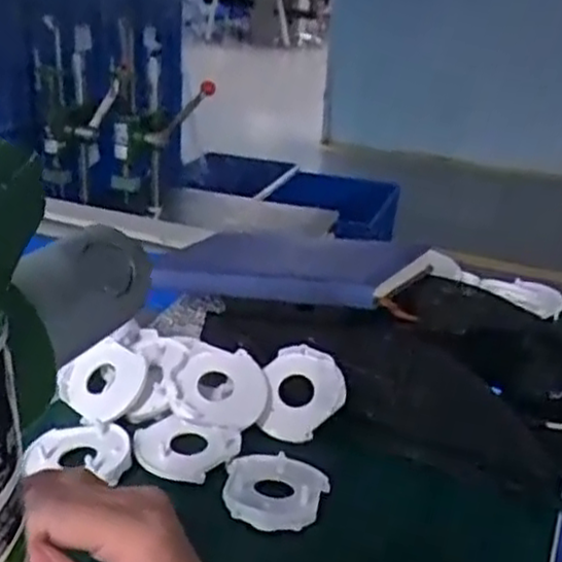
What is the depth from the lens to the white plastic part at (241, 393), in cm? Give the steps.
Opposite edges: (177, 389), (268, 389)
Physical span across the line of sight ≈ 6.5 cm
Apparent span = 268 − 177 = 91 px
Focal length ≈ 750 px
Distance = focal length × physical span ÷ apparent span = 750 × 6.5 ÷ 91 = 53.6 cm
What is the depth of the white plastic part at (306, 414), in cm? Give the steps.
Opposite edges: (302, 344), (302, 442)
Physical span across the line of sight ≈ 7.0 cm
Apparent span = 442 − 344 = 98 px
Distance = focal length × physical span ÷ apparent span = 750 × 7.0 ÷ 98 = 53.6 cm
